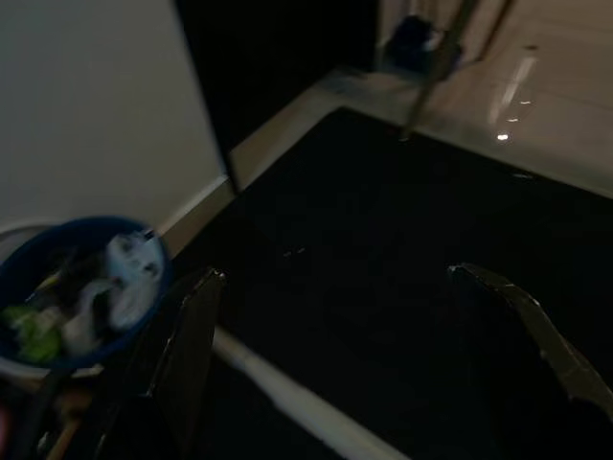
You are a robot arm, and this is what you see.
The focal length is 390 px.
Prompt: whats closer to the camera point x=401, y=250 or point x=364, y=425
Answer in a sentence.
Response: Point x=364, y=425 is the nearer one.

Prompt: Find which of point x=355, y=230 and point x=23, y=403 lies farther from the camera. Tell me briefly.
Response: Point x=355, y=230, I'd say.

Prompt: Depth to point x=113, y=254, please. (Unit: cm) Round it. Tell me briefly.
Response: Estimated at 76 cm.

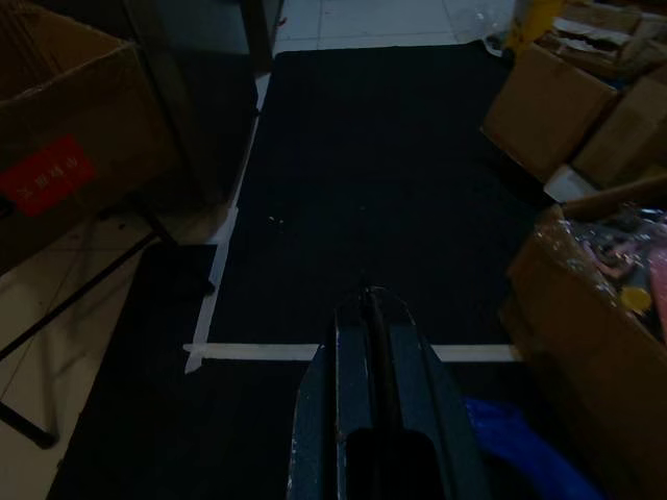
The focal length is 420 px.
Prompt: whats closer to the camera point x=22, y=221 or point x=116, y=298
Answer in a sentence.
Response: Point x=22, y=221 is the nearer one.

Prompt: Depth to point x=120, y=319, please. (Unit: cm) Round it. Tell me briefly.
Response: Estimated at 92 cm.

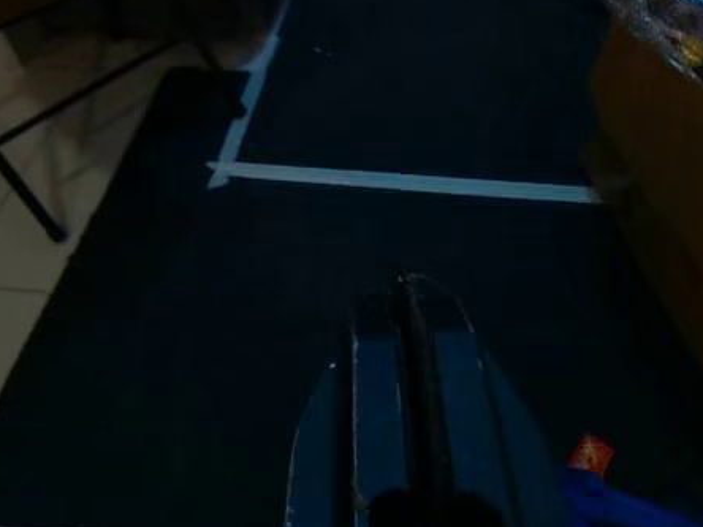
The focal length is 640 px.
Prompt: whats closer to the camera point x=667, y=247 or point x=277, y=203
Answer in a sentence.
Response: Point x=667, y=247 is the nearer one.

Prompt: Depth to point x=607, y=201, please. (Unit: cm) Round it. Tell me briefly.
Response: Estimated at 101 cm.

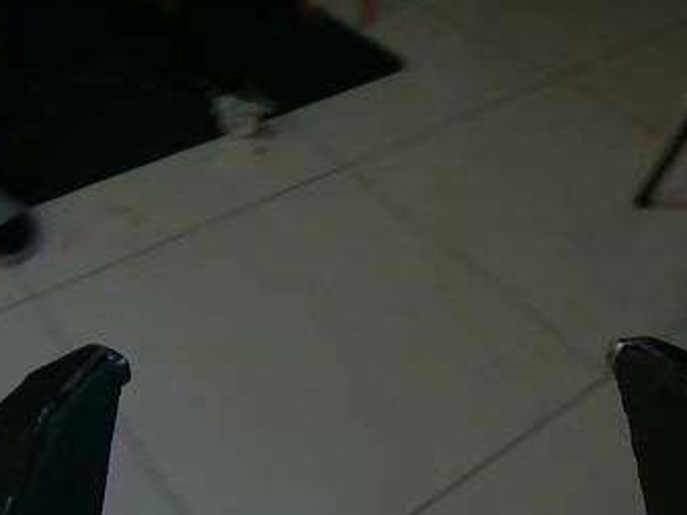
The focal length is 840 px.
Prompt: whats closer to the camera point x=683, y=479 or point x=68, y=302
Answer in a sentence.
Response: Point x=683, y=479 is the nearer one.

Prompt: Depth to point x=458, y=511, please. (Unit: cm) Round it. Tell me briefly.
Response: Estimated at 93 cm.

